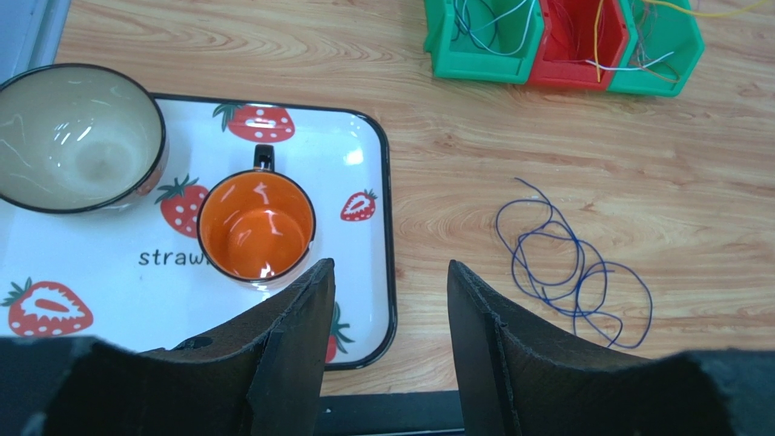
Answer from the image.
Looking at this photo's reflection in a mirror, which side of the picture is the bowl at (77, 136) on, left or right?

right

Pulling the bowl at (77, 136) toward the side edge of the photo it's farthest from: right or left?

right

